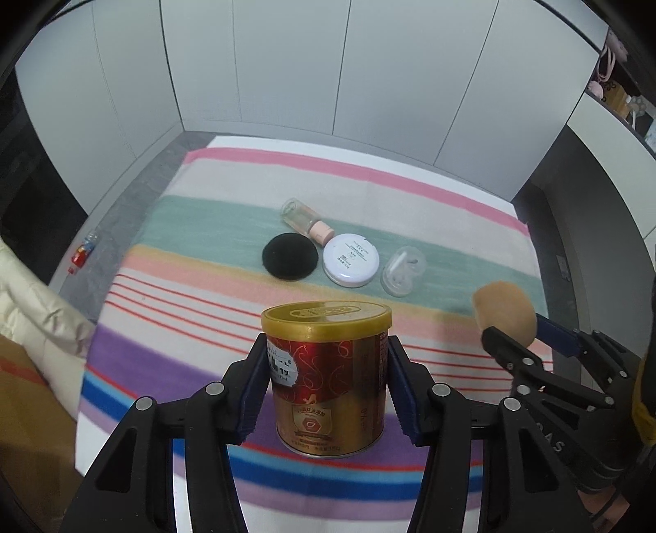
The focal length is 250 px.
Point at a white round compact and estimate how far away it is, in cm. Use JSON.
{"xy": [351, 260], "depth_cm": 24.4}
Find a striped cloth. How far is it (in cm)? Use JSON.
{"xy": [192, 287], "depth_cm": 23.1}
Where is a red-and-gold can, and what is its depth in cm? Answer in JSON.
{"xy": [326, 348], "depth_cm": 8.3}
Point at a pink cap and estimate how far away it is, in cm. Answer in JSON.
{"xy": [322, 232], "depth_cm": 25.0}
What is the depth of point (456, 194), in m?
0.337
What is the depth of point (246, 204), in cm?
28.6
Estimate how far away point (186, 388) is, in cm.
18.6
